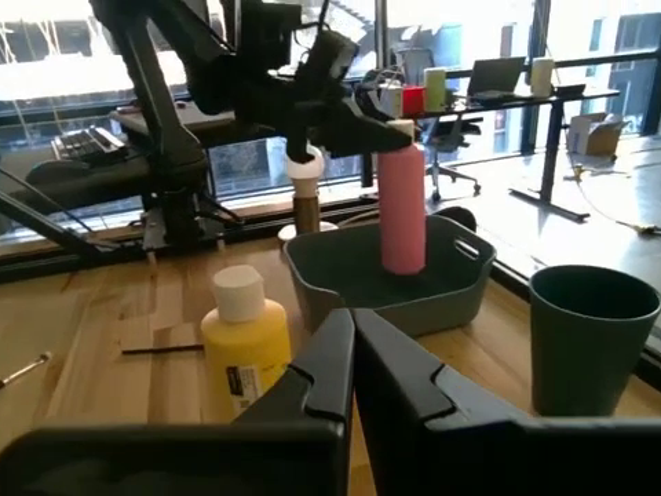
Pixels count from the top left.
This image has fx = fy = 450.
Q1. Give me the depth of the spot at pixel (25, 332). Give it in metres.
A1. Approx. 0.505 m

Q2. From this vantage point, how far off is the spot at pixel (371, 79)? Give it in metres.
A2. Approx. 2.632 m

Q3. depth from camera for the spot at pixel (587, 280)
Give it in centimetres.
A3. Approx. 35.0 cm

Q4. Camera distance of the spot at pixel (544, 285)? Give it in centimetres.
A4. Approx. 34.8 cm

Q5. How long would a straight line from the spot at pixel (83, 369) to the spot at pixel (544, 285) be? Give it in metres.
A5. Approx. 0.432 m

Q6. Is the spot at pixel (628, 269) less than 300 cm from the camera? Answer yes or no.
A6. Yes

